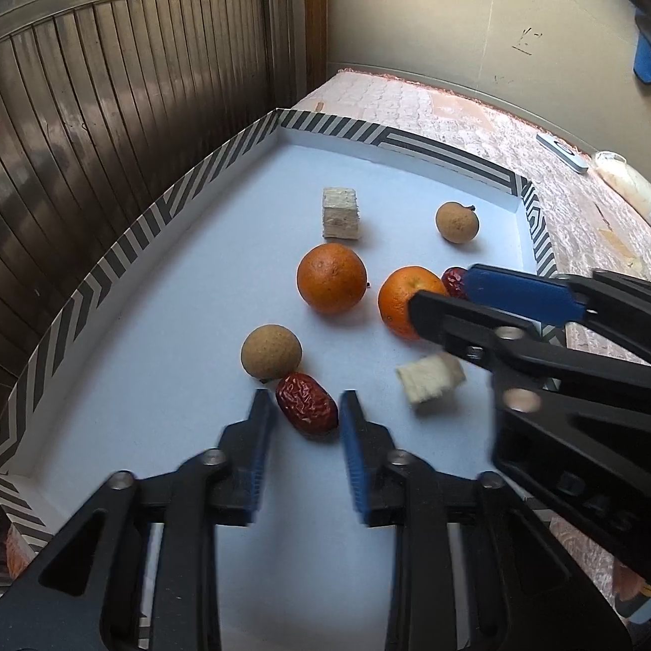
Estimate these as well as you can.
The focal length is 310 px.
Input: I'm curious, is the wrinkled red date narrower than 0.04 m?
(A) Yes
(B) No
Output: (A)
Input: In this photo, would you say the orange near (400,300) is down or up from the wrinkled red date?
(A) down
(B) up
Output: (B)
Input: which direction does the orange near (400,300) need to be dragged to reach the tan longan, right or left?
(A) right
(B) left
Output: (B)
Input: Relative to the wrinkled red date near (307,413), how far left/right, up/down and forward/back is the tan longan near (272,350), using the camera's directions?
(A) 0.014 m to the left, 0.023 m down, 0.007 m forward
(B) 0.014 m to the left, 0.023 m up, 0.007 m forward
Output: (B)
